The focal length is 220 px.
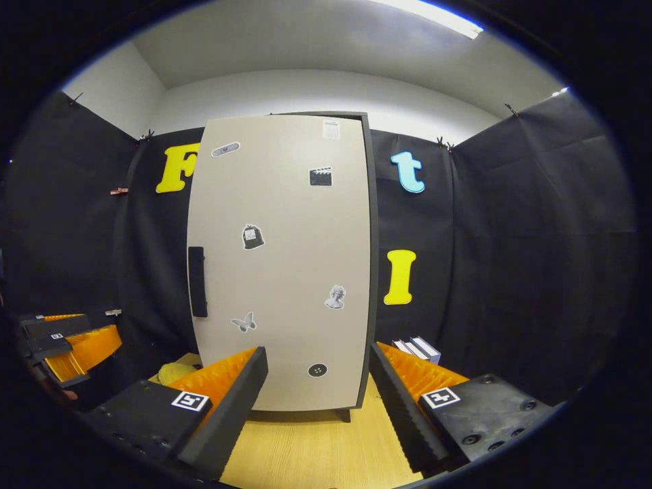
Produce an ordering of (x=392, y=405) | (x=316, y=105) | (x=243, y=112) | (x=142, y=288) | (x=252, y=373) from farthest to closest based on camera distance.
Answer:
(x=316, y=105) > (x=243, y=112) > (x=142, y=288) > (x=252, y=373) > (x=392, y=405)

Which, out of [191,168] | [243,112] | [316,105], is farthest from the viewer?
[316,105]

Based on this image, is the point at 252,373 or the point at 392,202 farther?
the point at 392,202

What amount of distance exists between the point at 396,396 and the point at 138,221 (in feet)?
3.722

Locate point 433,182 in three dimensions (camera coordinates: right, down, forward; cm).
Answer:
(59.8, -39.0, 105.9)

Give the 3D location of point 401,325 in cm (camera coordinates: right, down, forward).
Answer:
(43.6, 52.1, 111.8)

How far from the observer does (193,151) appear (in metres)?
0.842

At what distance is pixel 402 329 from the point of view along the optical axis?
1.120m

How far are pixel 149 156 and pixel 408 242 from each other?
1.469 meters

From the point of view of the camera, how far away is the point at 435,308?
103.9 cm

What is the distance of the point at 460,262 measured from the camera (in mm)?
883

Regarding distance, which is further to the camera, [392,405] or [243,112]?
[243,112]

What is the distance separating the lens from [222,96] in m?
0.923

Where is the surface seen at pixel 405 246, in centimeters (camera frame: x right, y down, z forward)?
(42.2, 1.3, 109.7)

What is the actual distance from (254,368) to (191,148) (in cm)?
114.9

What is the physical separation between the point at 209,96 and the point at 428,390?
1.569 m

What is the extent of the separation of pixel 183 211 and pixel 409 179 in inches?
44.66

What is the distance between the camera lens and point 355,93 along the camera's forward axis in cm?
128.5

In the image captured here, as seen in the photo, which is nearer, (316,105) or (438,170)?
(438,170)

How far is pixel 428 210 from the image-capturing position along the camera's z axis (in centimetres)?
106.8

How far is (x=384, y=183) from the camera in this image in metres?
1.068

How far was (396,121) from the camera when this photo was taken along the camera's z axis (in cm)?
131.0

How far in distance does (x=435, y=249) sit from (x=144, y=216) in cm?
147.6
